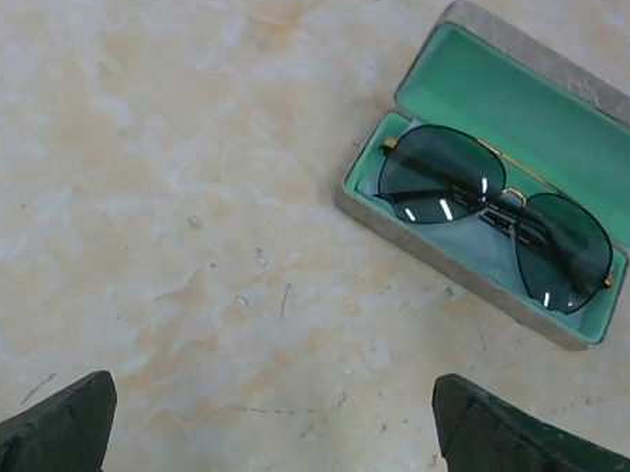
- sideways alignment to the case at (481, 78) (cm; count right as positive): 9.6
